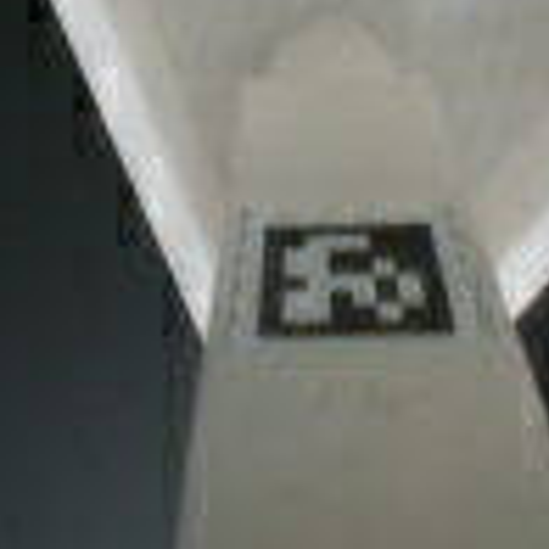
| farther from viewpoint the surface at (19,8) vs the surface at (131,81) | The surface at (19,8) |
| farther from viewpoint the surface at (19,232) vs the surface at (204,249) | The surface at (19,232) |
| the surface at (36,92) distance from viewpoint | 0.181 m |
| direct distance the surface at (36,92)–the surface at (131,81) | 0.037 m |
| the surface at (64,92) depth from viewpoint | 0.180 m |
| depth reading for the surface at (182,176) | 0.159 m |
| Euclidean the surface at (182,176)–the surface at (204,249) | 0.009 m |
